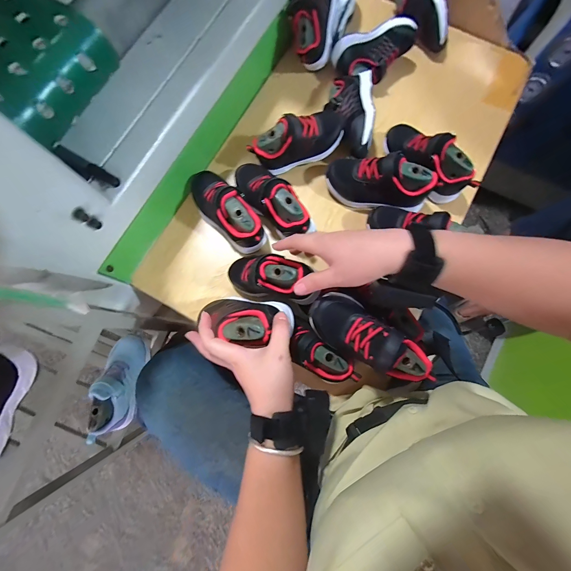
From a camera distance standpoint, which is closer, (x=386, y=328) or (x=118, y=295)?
(x=386, y=328)

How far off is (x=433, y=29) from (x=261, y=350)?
704mm

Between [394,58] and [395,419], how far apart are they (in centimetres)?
63.4

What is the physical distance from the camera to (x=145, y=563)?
1.04m

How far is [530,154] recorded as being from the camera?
101.3 cm

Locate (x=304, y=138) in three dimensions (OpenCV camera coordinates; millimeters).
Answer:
(31, -244, 449)

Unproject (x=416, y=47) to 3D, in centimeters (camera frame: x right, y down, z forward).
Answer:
(27.0, -49.0, 55.6)

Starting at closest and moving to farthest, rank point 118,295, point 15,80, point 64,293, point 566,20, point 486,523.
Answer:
1. point 486,523
2. point 15,80
3. point 64,293
4. point 118,295
5. point 566,20

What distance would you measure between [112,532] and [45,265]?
4.295 ft

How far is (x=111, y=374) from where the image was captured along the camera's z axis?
523 mm

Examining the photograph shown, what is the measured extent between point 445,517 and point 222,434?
0.945 ft

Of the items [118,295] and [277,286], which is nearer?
[277,286]

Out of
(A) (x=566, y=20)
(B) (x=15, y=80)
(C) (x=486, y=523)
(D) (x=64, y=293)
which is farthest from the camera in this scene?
(A) (x=566, y=20)

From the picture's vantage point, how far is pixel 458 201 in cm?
49.2

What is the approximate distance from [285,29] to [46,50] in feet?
1.40

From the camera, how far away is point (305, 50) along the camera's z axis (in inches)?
19.79

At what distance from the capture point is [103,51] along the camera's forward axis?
0.30 m

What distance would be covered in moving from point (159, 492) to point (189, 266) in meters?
1.09

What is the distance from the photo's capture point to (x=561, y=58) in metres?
0.74

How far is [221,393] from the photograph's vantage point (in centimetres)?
40.6

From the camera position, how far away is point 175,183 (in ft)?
1.54

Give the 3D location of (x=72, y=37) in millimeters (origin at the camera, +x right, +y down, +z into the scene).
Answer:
(-222, -258, 281)

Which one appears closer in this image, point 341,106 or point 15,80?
point 15,80
